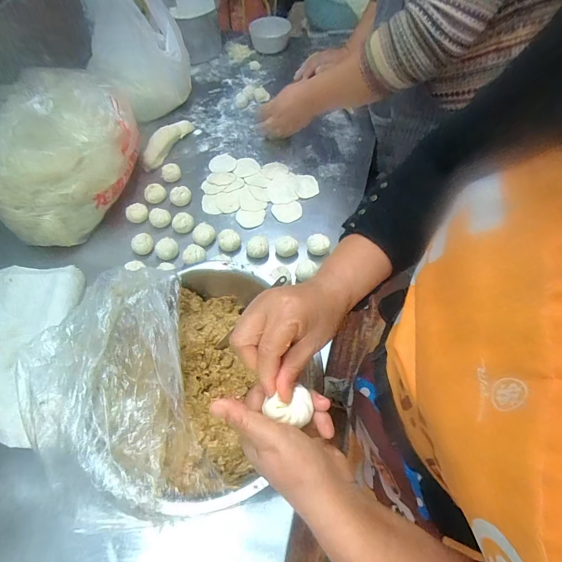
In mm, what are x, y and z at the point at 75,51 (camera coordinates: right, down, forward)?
(-514, -565, 823)

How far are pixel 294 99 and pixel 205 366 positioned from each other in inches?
20.64

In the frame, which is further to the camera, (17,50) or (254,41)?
(254,41)

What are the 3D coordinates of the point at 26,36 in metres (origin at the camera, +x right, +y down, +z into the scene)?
(-0.557, -0.528, 0.718)

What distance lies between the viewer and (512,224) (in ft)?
0.645

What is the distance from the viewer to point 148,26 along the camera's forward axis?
72.5 centimetres

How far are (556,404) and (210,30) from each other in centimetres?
115.2

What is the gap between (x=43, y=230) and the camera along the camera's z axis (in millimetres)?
569

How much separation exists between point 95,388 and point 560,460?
40.1cm

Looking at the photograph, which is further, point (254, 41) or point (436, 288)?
point (254, 41)

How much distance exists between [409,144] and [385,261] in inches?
21.25

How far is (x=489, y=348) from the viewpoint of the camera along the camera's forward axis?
0.188m

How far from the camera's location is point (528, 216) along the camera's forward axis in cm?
19.0

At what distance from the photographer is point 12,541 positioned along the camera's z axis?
0.381m

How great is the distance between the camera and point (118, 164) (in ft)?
1.983

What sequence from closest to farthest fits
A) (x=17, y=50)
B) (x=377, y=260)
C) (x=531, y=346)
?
(x=531, y=346) < (x=377, y=260) < (x=17, y=50)

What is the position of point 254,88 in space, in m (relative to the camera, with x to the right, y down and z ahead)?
(-0.075, -0.496, 0.893)

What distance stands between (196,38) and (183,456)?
1.025 m

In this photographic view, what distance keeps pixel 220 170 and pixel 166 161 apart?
4.85 inches

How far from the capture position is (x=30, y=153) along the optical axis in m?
0.507

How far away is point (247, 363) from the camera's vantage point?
0.262 metres

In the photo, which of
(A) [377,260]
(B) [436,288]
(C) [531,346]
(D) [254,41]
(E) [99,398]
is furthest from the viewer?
(D) [254,41]

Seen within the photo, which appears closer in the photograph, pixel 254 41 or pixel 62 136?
pixel 62 136
